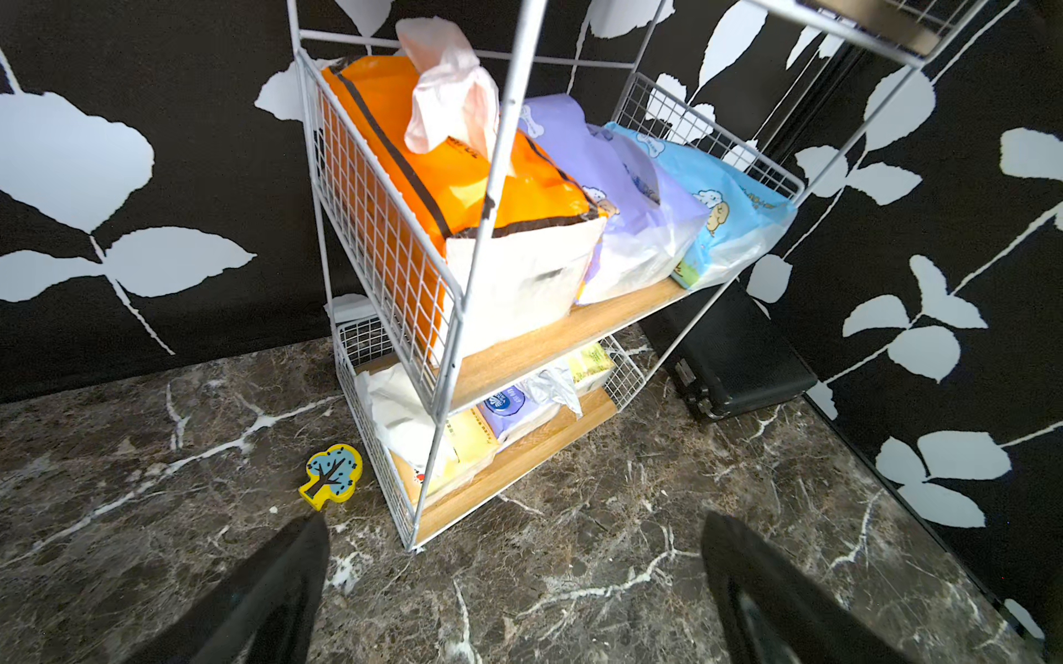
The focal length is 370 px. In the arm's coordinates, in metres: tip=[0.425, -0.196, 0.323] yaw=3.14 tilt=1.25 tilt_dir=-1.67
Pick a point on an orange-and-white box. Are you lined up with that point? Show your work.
Orange-and-white box: at (460, 190)
Spot straight below the gripper: (424, 651)
Error right in the picture: about -0.031 m (measured in the arm's xy plane; from this camera angle, the point appears right of the landing spot)
Error up in the picture: about 0.108 m
Picture right, in the arm's axes = (cos(yaw), sin(yaw)) = (cos(3.14), sin(3.14)) = (-1.000, 0.002)
Picture up, in the arm's axes = (-sin(yaw), cos(yaw)) = (-0.002, -1.000)
Move = error right * picture right + error up * picture up = -0.031 * (-1.000, 0.002) + 0.108 * (-0.002, -1.000) = (0.031, -0.108) m
New position = tip + move = (0.425, -0.196) + (0.031, -0.108) = (0.456, -0.304) m
Length of the move = sqrt(0.031^2 + (-0.108)^2) = 0.112 m
Lined up (within 0.02 m)? 0.112 >= 0.02, so no
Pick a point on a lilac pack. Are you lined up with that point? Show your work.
Lilac pack: at (610, 190)
Spot straight below the gripper: (424, 651)
Error right in the picture: about 0.052 m
Error up in the picture: about 0.173 m
Picture right, in the arm's axes = (cos(yaw), sin(yaw)) = (cos(3.14), sin(3.14)) = (-1.000, 0.002)
Picture up, in the arm's axes = (-sin(yaw), cos(yaw)) = (-0.002, -1.000)
Move = error right * picture right + error up * picture up = 0.052 * (-1.000, 0.002) + 0.173 * (-0.002, -1.000) = (-0.052, -0.173) m
New position = tip + move = (0.425, -0.196) + (-0.052, -0.173) = (0.373, -0.369) m
Length of the move = sqrt((-0.052)^2 + (-0.173)^2) = 0.181 m
Lined up (within 0.02 m)? 0.181 >= 0.02, so no
